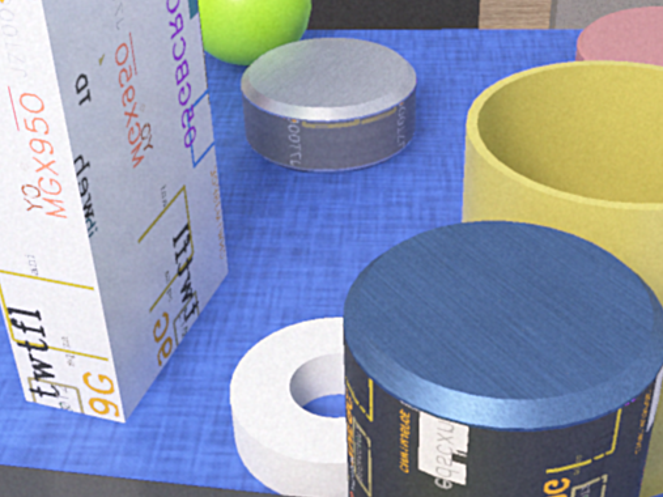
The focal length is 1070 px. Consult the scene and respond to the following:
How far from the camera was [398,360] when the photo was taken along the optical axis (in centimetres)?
22.8

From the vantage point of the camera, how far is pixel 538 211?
0.284 metres

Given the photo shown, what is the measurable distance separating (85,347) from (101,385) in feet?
0.054

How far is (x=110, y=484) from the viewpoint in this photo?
1.106 ft

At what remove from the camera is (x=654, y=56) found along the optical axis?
0.366 meters

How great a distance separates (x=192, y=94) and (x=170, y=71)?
2.1 centimetres

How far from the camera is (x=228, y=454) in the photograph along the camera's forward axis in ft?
1.173

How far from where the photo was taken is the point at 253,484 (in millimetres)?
346

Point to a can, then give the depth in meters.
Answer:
(328, 105), 0.486 meters

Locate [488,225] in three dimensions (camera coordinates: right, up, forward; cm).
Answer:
(3.9, 0.6, 26.9)

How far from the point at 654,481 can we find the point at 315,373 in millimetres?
117

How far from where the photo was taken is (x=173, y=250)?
38.6cm

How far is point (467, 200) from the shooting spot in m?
0.316

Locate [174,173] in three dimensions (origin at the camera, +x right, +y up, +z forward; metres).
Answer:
(-0.055, 0.027, 0.377)
